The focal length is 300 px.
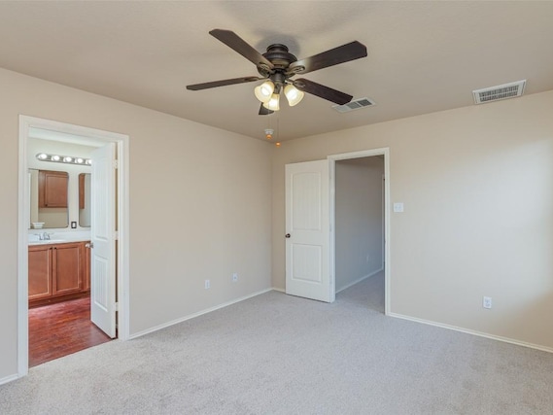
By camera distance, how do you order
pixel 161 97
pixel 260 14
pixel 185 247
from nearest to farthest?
pixel 260 14, pixel 161 97, pixel 185 247

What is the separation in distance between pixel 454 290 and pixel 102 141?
13.5 ft

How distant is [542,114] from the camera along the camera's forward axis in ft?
8.93

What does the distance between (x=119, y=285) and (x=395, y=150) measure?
3498 mm

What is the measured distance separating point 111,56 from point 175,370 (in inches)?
98.1

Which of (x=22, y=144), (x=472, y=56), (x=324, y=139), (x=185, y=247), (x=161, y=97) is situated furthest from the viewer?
(x=324, y=139)

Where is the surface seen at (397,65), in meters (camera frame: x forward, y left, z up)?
(2.28, -0.95, 1.10)

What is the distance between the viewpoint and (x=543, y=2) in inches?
60.6

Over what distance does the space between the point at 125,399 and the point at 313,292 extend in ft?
9.02

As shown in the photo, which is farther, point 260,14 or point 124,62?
point 124,62

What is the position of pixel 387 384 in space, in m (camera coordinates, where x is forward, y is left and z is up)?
(2.24, -0.85, -1.35)

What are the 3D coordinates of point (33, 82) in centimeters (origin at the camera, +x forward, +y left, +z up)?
(259, 202, 105)

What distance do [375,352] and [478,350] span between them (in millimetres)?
979

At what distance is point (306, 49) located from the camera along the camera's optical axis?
204cm

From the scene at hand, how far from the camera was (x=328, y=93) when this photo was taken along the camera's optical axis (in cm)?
206

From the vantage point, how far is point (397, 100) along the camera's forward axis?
299cm

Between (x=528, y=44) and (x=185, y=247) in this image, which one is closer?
(x=528, y=44)

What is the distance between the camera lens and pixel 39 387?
2350 mm

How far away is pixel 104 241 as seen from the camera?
3.38 metres

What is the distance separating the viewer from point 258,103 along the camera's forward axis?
3.11 meters

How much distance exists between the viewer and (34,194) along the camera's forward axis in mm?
4870

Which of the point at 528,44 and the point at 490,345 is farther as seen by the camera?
the point at 490,345

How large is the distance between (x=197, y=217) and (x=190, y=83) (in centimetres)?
172
